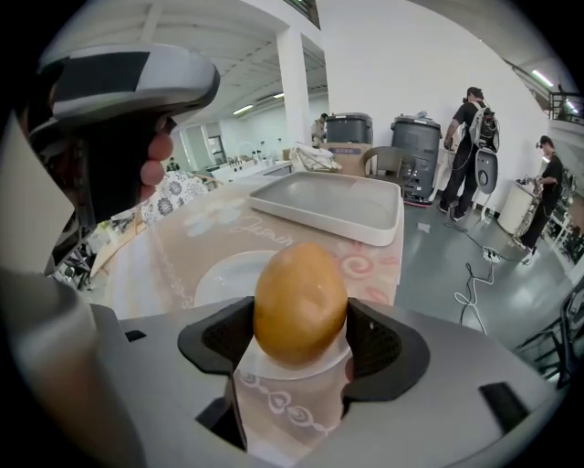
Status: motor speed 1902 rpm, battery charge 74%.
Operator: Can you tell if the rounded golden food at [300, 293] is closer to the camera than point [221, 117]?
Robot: Yes.
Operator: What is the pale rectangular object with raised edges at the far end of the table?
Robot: A tray
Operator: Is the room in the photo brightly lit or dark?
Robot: Brightly lit
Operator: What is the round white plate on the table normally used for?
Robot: Serving or holding food
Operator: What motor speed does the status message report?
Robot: The reported motor speed is 1902 rpm.
